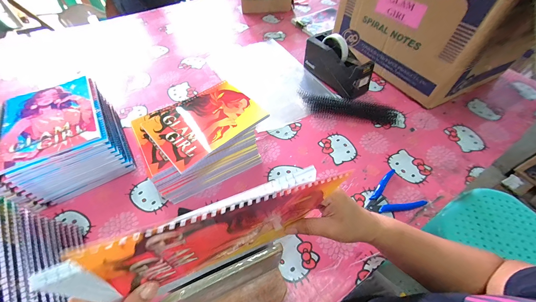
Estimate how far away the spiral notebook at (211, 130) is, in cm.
43.7
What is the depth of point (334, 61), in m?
0.60
